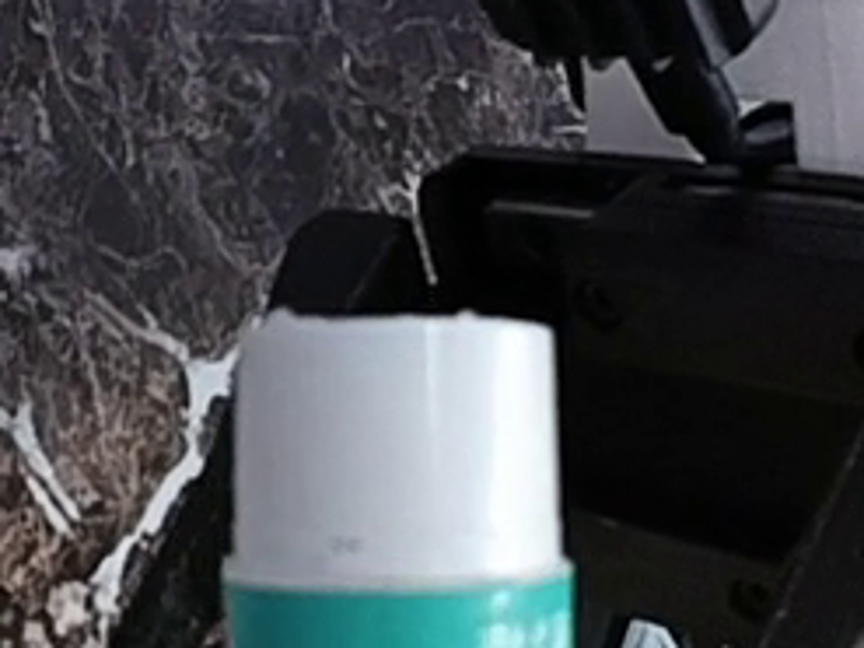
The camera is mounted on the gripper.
Side to side, the width of the white cap at (390, 439) is about 2.0 cm.
The estimated depth of the white cap at (390, 439) from the camera is 7.0 cm.
The teal glue stick lies at roughly 6.9 cm from the camera.
